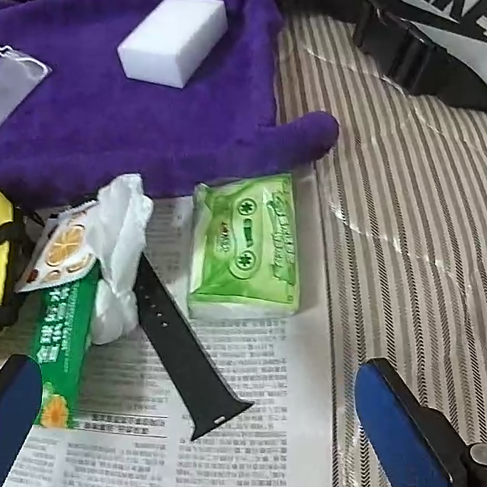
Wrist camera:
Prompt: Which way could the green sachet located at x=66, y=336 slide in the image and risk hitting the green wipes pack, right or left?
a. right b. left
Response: a

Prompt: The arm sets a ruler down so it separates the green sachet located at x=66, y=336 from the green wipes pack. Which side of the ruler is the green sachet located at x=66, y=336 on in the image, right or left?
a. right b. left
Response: b

